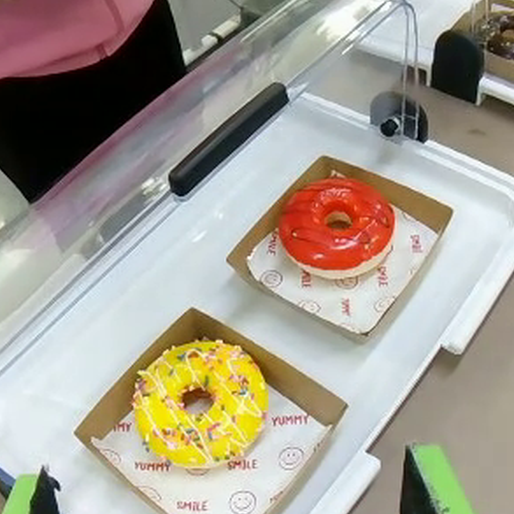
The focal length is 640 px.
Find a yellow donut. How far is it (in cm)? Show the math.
Position in the image: (214, 371)
Edge pixels: (136, 417), (265, 391)
Apparent size = √((265 - 136)² + (417 - 391)²) = 132 px
True size ≈ 9.0 cm
Distance from the camera = focal length × true size / apparent size = 640 × 9.0 / 132 = 43.6 cm
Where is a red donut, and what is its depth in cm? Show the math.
Position in the image: (335, 225)
Edge pixels: (279, 228), (393, 228)
Apparent size = 393 - 279 = 114 px
True size ≈ 9.1 cm
Distance from the camera = focal length × true size / apparent size = 640 × 9.1 / 114 = 51.1 cm
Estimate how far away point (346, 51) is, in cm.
39.9
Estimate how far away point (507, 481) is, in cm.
38.6
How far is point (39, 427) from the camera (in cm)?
47.0
